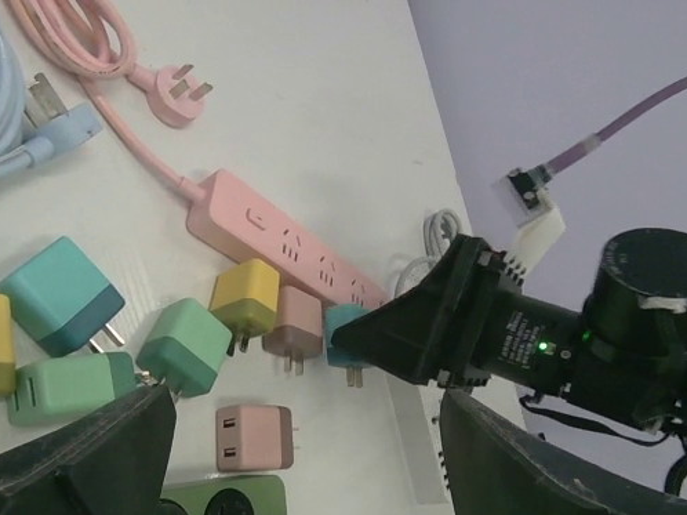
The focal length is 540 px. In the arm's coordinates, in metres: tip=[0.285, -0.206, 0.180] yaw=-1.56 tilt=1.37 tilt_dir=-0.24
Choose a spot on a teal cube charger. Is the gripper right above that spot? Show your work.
Teal cube charger: at (184, 351)
Going straight down, the gripper lands at: (29, 449)
Error right in the image: about 0.062 m
Error up in the image: about 0.060 m
Image right, in the arm's axes = (cos(yaw), sin(yaw)) = (cos(-1.56), sin(-1.56)) = (0.011, -1.000)
Image up, in the arm's axes = (-sin(yaw), cos(yaw)) = (1.000, 0.011)
Move = error right * image right + error up * image up = 0.062 * (0.011, -1.000) + 0.060 * (1.000, 0.011) = (0.061, -0.061) m
Target = tip + move = (0.285, -0.206) + (0.061, -0.061) = (0.346, -0.267) m
Length of the move = sqrt(0.061^2 + (-0.061)^2) = 0.086 m
Lined up (within 0.02 m)? 0.086 >= 0.02, so no
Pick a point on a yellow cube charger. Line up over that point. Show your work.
Yellow cube charger: at (244, 293)
Going straight down, the gripper lands at: (29, 449)
Error right in the image: about 0.095 m
Error up in the image: about 0.106 m
Image right, in the arm's axes = (cos(yaw), sin(yaw)) = (cos(-1.56), sin(-1.56)) = (0.011, -1.000)
Image up, in the arm's axes = (-sin(yaw), cos(yaw)) = (1.000, 0.011)
Move = error right * image right + error up * image up = 0.095 * (0.011, -1.000) + 0.106 * (1.000, 0.011) = (0.107, -0.094) m
Target = tip + move = (0.285, -0.206) + (0.107, -0.094) = (0.392, -0.300) m
Length of the move = sqrt(0.107^2 + (-0.094)^2) = 0.142 m
Lined up before moving (within 0.02 m)? 0.142 >= 0.02, so no
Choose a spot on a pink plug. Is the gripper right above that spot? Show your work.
Pink plug: at (174, 93)
Going straight down, the gripper lands at: (29, 449)
Error right in the image: about 0.036 m
Error up in the image: about 0.232 m
Image right, in the arm's axes = (cos(yaw), sin(yaw)) = (cos(-1.56), sin(-1.56)) = (0.011, -1.000)
Image up, in the arm's axes = (-sin(yaw), cos(yaw)) = (1.000, 0.011)
Move = error right * image right + error up * image up = 0.036 * (0.011, -1.000) + 0.232 * (1.000, 0.011) = (0.232, -0.033) m
Target = tip + move = (0.285, -0.206) + (0.232, -0.033) = (0.517, -0.239) m
Length of the move = sqrt(0.232^2 + (-0.033)^2) = 0.234 m
Lined up (within 0.02 m)? 0.234 >= 0.02, so no
